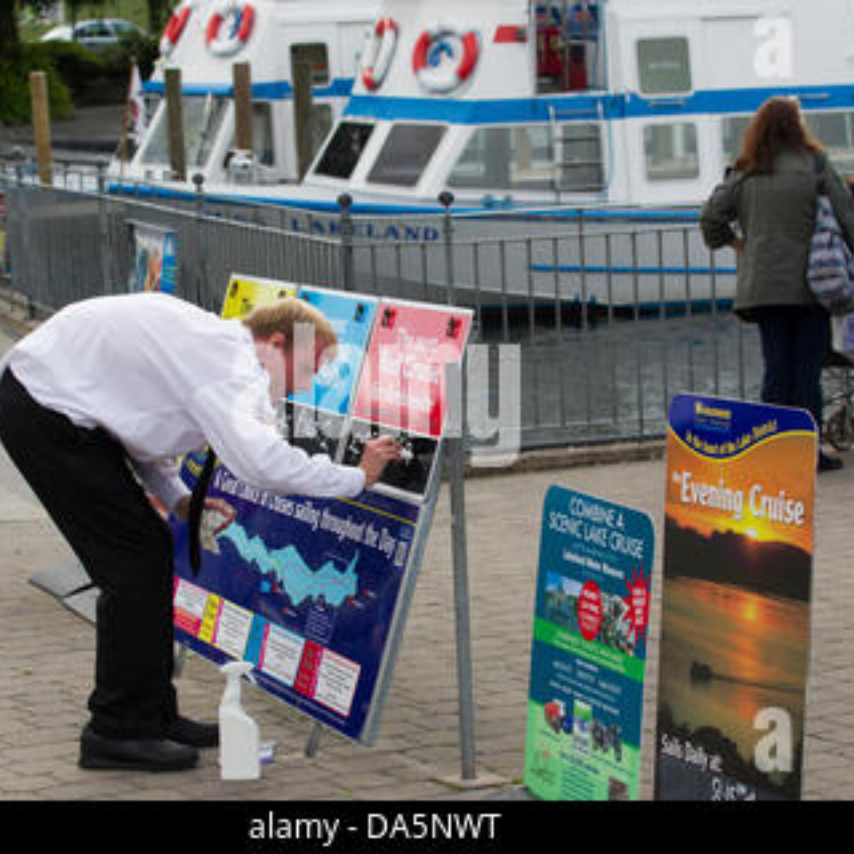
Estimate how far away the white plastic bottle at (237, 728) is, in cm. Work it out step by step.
Endpoints: (238, 661), (240, 781)
Actual span ≈ 34.5 cm
Span in pixels = √((240 - 238)² + (781 - 661)²) = 120 px
Focal length ≈ 2150 px
Depth = focal length × actual span / span in pixels = 2150 × 34.5 / 120 = 618.1 cm
